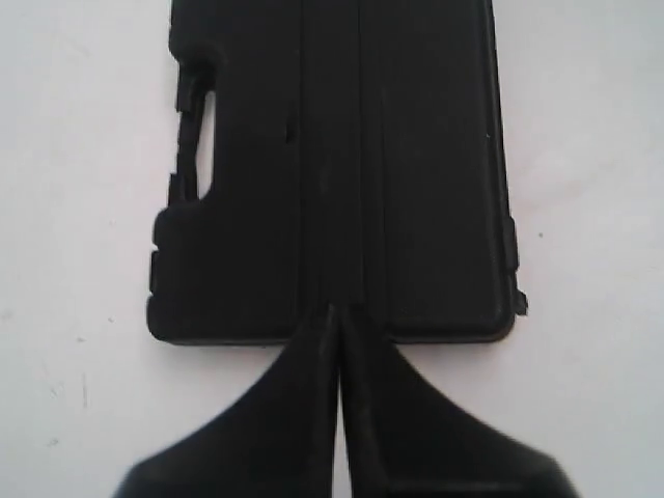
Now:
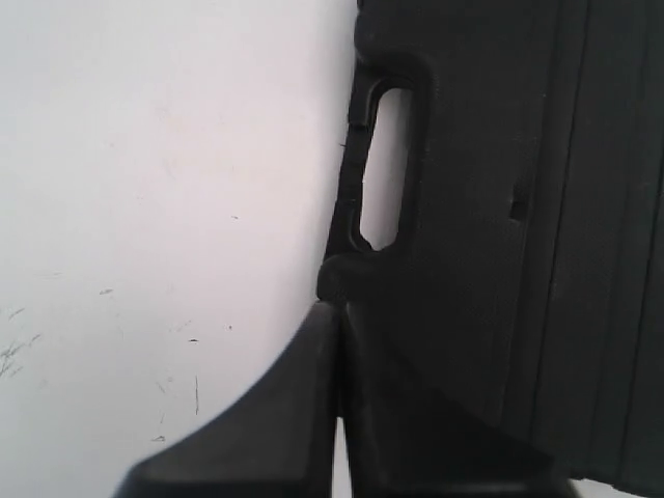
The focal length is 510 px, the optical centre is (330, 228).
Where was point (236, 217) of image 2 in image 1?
[111, 225]
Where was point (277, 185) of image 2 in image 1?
[143, 191]
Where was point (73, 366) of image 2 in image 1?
out of view
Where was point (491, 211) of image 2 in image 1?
[272, 143]
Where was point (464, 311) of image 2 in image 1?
[263, 222]
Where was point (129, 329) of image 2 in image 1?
[26, 345]
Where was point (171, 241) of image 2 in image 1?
[60, 258]
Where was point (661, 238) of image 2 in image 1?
[389, 129]
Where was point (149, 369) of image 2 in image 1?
[44, 378]
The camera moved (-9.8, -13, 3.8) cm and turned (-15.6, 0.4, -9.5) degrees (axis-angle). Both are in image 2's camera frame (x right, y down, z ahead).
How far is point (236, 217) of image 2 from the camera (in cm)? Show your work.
Match in image 1: (111, 225)
Lens distortion: small
With the camera's turn undone = (111, 225) rotated by (15.6, -0.4, 9.5) degrees = (111, 43)
Parallax in y = 43 − 217 = -174 px
Pixels from centre = 43 − 228 = -185 px
Depth = (focal length × move down − pixels from centre × move ahead) / parallax = (510 × (-13) − (-185) × 3.8) / (-174) = (-6630 − (-703)) / (-174) = -5927 / (-174) = 34.1 cm
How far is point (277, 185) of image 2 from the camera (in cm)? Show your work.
Match in image 1: (143, 191)
Lens distortion: small
With the camera's turn undone = (143, 191) rotated by (15.6, -0.4, 9.5) degrees = (147, 11)
Parallax in y = 11 − 185 = -174 px
Pixels from centre = 11 − 228 = -217 px
Depth = (focal length × move down − pixels from centre × move ahead) / parallax = (510 × (-13) − (-217) × 3.8) / (-174) = (-6630 − (-824.6)) / (-174) = -5805.4 / (-174) = 33.4 cm
